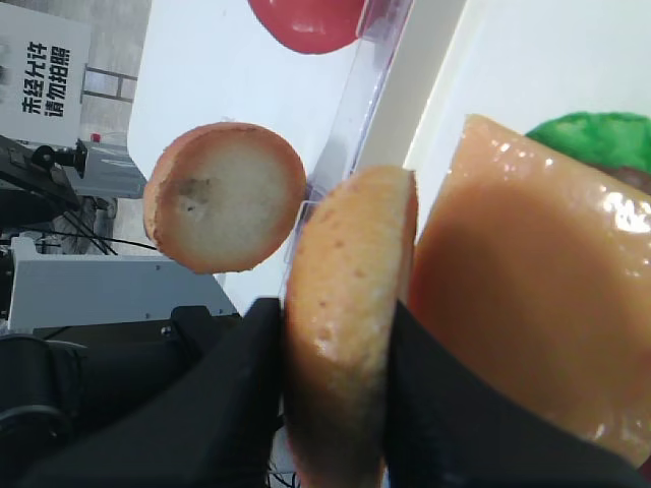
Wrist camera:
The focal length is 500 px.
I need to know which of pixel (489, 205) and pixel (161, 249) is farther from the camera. My answer is pixel (161, 249).
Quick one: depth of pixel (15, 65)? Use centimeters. The camera is 219.6 cm from pixel (15, 65).
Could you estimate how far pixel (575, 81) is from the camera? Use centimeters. Roughly 19.1 cm from the viewpoint.
